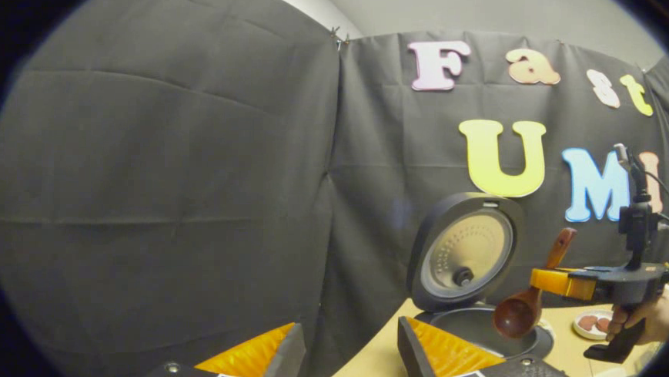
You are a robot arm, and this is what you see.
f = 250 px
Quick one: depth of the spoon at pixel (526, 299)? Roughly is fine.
22cm.
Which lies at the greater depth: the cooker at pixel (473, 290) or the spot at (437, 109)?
That would be the spot at (437, 109).
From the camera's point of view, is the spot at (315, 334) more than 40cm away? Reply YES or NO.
YES.
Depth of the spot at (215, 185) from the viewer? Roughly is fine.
Maybe 64cm.
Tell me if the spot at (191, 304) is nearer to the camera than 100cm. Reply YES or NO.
YES.
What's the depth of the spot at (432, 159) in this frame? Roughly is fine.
88cm, roughly.
